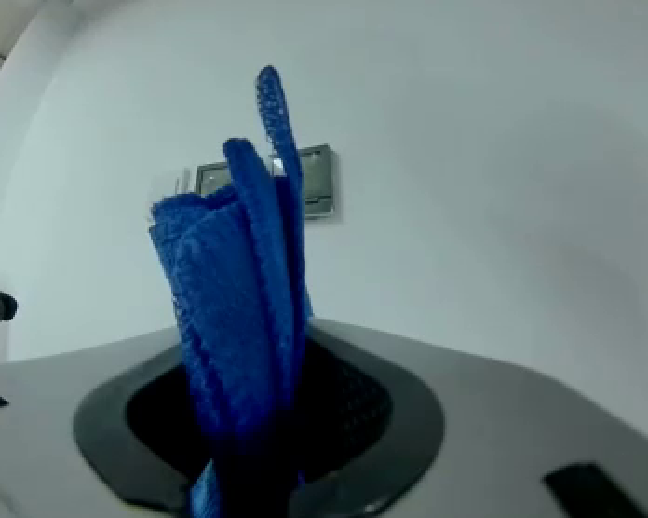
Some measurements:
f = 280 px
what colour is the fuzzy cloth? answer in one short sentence the cloth is blue.
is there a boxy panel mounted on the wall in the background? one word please yes
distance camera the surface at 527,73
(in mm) about 249 millimeters
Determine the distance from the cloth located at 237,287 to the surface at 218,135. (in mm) about 414 millimeters
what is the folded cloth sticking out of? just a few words a dark-rimmed opening
